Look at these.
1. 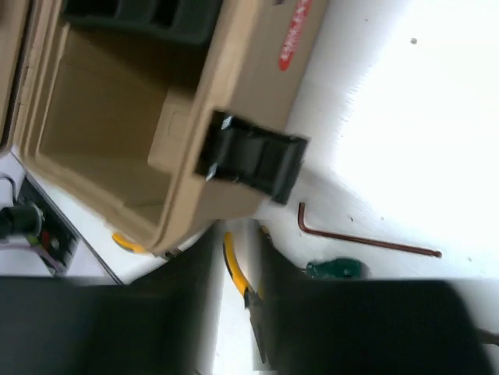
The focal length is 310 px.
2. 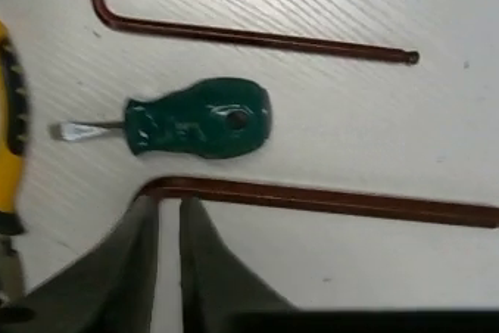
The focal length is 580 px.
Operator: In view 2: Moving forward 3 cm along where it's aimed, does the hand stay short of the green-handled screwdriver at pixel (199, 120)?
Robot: Yes
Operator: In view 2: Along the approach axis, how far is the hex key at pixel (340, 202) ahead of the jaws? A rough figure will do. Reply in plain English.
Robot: 6 cm.
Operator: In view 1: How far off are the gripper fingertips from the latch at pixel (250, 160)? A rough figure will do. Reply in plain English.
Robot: Looks like 8 cm.
